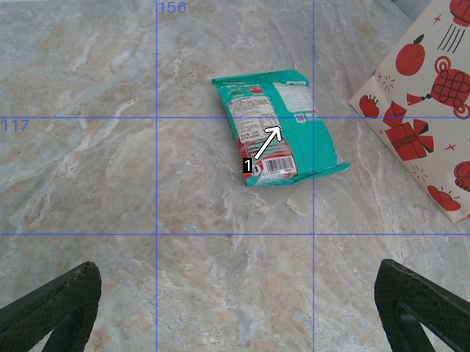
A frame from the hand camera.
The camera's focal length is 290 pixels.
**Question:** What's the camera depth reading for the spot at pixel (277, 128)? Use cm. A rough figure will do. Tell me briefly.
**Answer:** About 32 cm.

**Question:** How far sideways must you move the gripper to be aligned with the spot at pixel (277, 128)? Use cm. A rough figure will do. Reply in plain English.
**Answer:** Roughly 5 cm to the right for the spot at pixel (277, 128).

